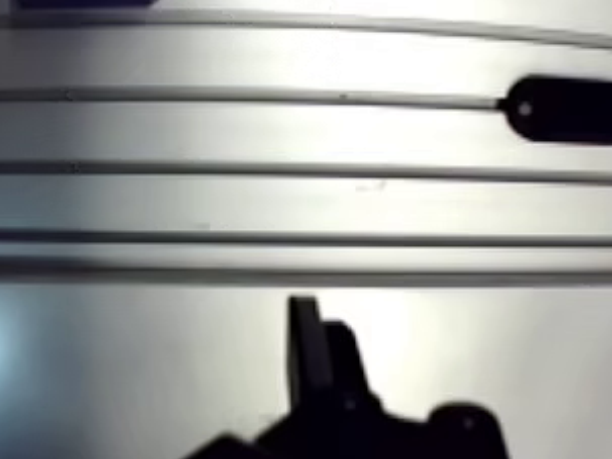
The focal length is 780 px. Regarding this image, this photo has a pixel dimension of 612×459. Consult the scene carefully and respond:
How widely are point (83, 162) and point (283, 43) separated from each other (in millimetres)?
156

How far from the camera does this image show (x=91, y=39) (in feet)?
1.559

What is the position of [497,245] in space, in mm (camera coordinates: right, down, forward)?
(141, 12, 558)

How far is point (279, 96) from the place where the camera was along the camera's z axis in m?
0.507

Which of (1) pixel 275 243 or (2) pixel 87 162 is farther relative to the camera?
(1) pixel 275 243

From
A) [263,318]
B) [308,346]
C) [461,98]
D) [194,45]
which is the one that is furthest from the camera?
[263,318]

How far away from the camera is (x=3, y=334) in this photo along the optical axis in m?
0.530

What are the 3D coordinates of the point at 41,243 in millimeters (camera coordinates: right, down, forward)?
(-185, 10, 521)

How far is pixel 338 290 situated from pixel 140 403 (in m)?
0.172

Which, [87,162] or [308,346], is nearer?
[308,346]

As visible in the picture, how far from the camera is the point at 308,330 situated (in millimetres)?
150

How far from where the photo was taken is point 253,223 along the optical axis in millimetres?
531

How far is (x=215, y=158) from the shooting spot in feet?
1.679

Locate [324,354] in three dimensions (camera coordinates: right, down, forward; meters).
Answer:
(0.003, 0.023, 0.143)

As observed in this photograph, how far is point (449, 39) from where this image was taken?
499 millimetres

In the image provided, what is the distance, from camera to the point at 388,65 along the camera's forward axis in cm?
50.1

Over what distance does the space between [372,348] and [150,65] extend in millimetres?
255

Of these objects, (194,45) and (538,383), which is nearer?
(194,45)

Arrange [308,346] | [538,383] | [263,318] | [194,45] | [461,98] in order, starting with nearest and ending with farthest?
[308,346], [194,45], [461,98], [263,318], [538,383]

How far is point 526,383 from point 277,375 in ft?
0.647

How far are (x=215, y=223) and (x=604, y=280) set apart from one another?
0.300 meters

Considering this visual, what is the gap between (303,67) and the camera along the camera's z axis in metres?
0.496

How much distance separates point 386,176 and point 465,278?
0.321 ft
